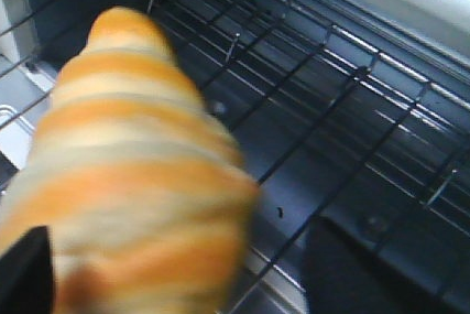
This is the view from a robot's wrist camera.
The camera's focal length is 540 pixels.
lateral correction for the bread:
Left.
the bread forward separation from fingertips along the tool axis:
0.03 metres.
